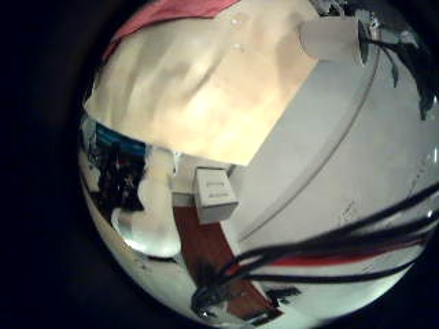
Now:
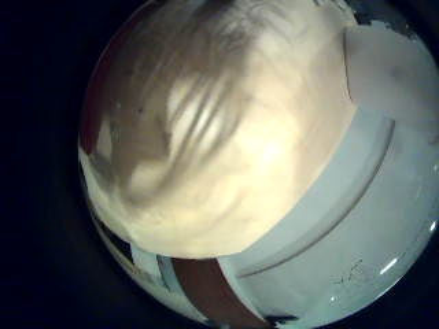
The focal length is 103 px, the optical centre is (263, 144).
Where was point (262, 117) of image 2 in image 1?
[265, 51]
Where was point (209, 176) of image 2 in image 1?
[250, 63]
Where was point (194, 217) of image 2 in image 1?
[238, 83]
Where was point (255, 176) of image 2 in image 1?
[263, 70]
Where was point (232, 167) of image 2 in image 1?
[256, 63]
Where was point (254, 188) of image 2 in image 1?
[262, 76]
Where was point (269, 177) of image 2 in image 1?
[267, 73]
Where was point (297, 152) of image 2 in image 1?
[278, 67]
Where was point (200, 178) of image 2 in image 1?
[247, 63]
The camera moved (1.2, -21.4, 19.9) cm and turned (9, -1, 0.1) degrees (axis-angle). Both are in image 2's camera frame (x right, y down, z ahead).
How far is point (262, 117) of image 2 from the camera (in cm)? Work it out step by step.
Same point in image 1: (265, 51)
Lens distortion: too large to triangulate
Estimated depth ≈ 7.8 cm
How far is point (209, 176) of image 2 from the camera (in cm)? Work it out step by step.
Same point in image 1: (250, 63)
Lens distortion: too large to triangulate
Estimated depth ≈ 7.7 cm
